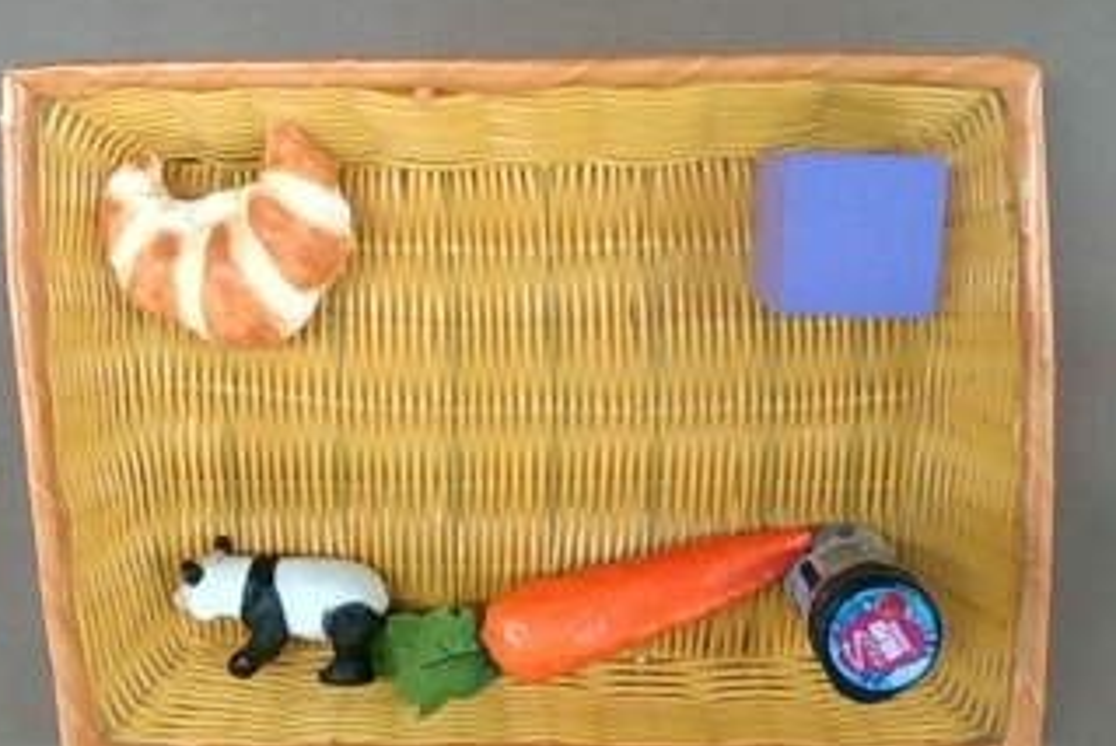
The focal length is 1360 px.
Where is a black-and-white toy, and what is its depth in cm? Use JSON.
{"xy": [288, 597], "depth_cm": 56.6}
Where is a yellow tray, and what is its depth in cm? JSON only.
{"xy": [540, 383], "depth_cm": 58.2}
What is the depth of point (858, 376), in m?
0.58
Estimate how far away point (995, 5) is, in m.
0.56
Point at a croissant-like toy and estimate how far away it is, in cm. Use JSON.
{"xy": [236, 264], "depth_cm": 53.1}
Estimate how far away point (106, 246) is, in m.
0.55
